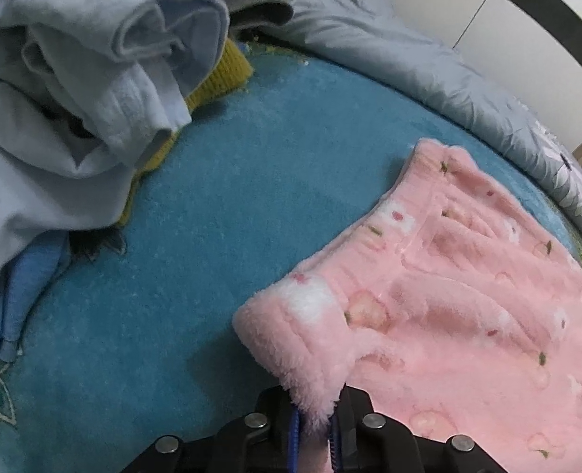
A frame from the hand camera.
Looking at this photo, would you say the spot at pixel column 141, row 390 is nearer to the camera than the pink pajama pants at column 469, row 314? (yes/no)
Yes
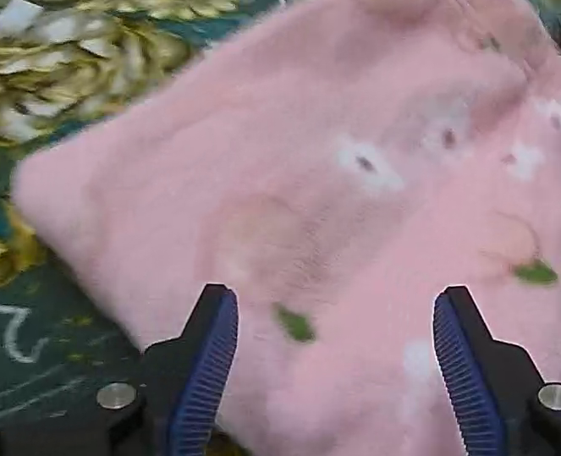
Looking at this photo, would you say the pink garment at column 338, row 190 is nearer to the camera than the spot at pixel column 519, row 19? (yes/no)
Yes
